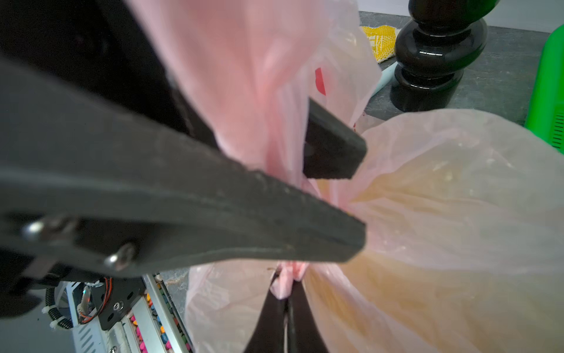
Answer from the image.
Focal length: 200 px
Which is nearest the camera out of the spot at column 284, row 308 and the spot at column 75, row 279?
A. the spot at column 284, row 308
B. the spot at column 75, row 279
A. the spot at column 284, row 308
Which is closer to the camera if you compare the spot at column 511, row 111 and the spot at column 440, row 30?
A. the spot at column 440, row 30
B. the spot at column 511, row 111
A. the spot at column 440, row 30
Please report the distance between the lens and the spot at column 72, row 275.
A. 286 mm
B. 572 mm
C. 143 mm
A. 286 mm
